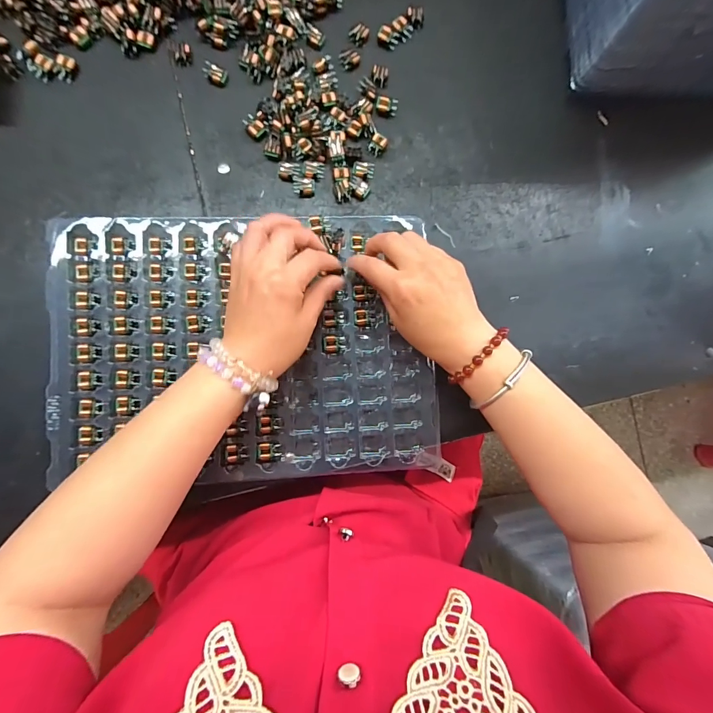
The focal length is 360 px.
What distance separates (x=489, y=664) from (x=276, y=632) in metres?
0.11

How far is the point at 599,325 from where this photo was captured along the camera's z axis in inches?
14.33

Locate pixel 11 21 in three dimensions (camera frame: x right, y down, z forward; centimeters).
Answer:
(-31.4, -30.5, 33.6)

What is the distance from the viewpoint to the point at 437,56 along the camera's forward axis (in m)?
0.37

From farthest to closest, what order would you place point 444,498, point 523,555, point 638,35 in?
point 523,555
point 444,498
point 638,35

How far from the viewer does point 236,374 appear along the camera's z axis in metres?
0.26

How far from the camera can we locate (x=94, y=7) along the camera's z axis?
13.19 inches

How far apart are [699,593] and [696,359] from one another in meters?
0.27

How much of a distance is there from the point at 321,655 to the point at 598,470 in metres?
0.21

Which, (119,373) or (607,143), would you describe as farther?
(607,143)

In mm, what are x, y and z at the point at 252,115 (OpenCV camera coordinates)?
(-99, -229, 347)

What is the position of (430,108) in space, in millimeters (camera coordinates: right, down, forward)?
(75, -252, 370)

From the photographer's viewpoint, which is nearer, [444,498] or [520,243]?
[520,243]

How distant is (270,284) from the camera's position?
25.1 cm

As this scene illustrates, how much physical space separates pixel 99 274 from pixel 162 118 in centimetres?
16.3

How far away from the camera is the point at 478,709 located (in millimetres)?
160

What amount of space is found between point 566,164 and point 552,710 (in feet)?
1.46

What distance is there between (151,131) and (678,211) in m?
0.55

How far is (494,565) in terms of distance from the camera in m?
0.75

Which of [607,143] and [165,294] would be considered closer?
[165,294]

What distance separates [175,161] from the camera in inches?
13.64

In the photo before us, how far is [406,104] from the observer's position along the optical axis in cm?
36.8

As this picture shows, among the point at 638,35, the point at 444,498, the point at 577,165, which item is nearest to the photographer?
the point at 638,35
